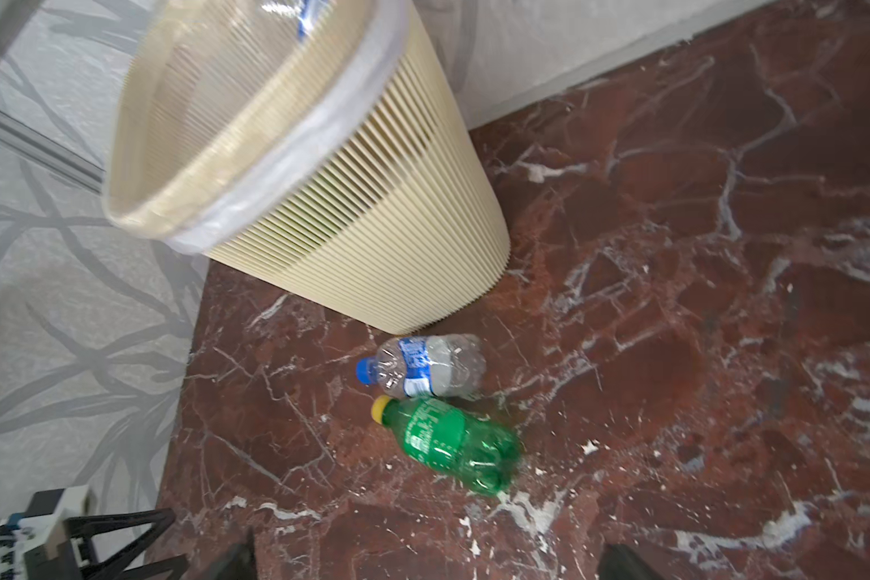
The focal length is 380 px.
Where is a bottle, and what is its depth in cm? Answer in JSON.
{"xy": [464, 446], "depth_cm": 34.3}
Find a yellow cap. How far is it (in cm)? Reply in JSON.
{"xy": [381, 402], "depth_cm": 41.7}
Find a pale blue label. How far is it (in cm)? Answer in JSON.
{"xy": [411, 345], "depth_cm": 40.9}
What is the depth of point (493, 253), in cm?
39.7
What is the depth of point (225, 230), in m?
0.24
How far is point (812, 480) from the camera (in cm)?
26.7
